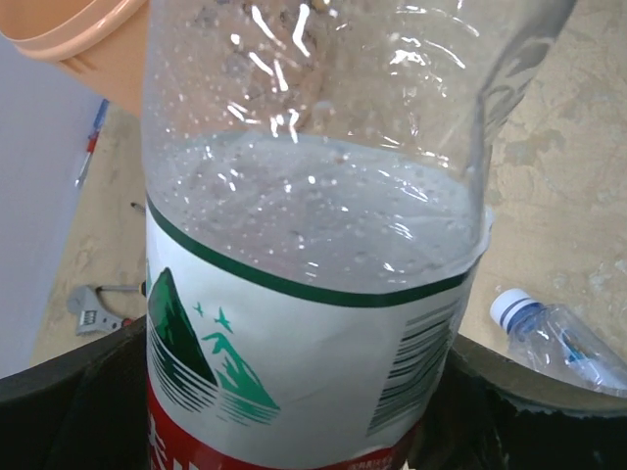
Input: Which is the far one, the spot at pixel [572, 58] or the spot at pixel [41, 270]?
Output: the spot at pixel [41, 270]
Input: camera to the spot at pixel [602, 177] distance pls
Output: about 13.2 inches
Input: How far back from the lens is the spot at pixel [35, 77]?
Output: about 24.6 inches
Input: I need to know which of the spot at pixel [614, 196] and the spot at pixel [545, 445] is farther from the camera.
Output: the spot at pixel [614, 196]
